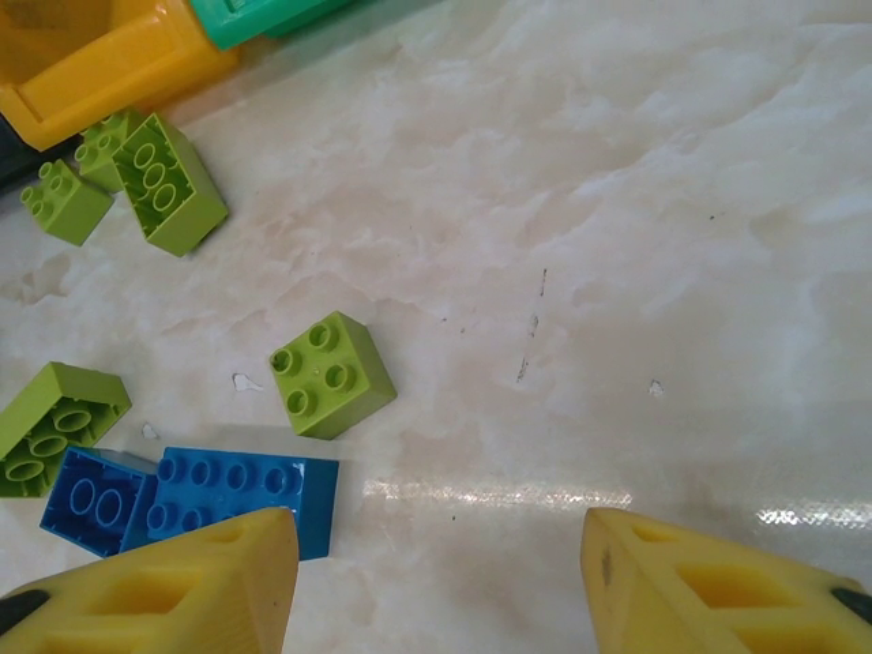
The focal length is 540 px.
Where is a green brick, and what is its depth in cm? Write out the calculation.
Location: (331, 375)
Edges: (285, 405), (375, 348)
Size in the image = √((375 - 285)² + (405 - 348)²) = 107 px
Real size ≈ 3.5 cm
Distance from the camera = focal length · real size / size in the image = 540 · 3.5 / 107 = 17.7 cm
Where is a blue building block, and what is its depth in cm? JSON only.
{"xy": [207, 487], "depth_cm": 18.1}
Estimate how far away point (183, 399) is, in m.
0.23
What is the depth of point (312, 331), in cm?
18.1
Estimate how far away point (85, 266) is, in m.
0.28
